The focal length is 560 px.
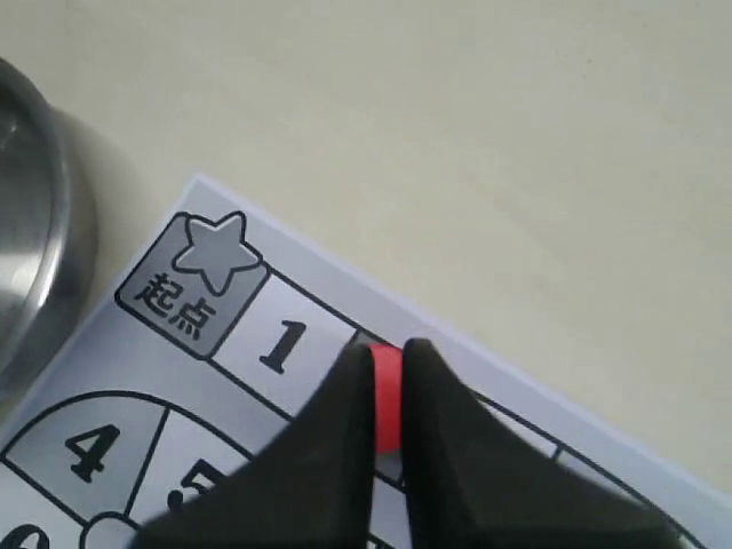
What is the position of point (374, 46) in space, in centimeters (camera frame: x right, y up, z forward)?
(0.4, 9.9, 27.3)

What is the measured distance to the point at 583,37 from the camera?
26.8 cm

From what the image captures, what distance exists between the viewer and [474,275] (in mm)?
240

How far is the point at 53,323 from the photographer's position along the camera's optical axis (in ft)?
0.745

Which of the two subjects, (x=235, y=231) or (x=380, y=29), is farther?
(x=380, y=29)

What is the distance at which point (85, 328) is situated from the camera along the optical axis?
24.4 centimetres

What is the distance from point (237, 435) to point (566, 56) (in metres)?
0.223

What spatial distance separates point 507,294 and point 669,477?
3.53 inches

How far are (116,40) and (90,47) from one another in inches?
0.50

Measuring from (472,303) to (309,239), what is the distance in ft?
0.249

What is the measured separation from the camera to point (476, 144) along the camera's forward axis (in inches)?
10.08

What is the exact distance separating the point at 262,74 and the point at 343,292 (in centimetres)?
11.4

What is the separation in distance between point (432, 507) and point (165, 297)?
7.87 inches

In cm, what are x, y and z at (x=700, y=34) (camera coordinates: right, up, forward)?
(15.6, 10.1, 26.5)

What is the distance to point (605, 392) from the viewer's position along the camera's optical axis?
0.224m

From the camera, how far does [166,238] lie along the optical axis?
25.2 centimetres

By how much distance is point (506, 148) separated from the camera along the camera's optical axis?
25.5 centimetres

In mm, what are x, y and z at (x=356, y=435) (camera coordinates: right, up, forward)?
(-1, -26, 80)

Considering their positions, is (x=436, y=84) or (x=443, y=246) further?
(x=436, y=84)

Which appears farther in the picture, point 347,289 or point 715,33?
point 715,33

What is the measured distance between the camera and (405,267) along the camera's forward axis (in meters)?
0.242
